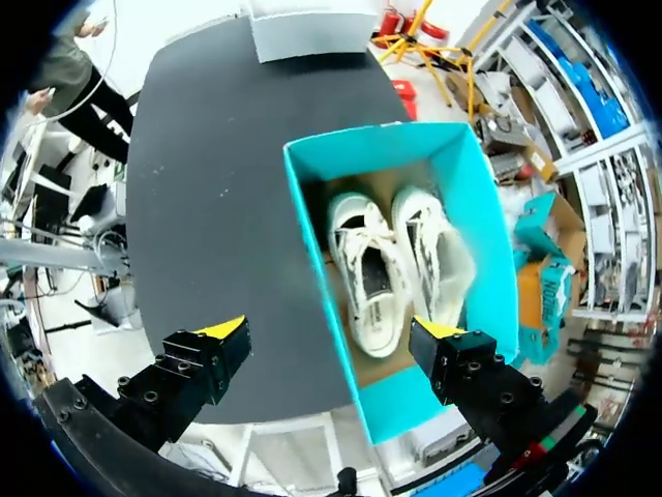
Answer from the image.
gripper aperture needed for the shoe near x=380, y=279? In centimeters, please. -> Around 8.6 centimetres
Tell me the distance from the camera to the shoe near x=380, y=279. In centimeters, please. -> Around 29.8 centimetres
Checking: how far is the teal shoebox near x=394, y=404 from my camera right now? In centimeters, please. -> Around 27.6 centimetres
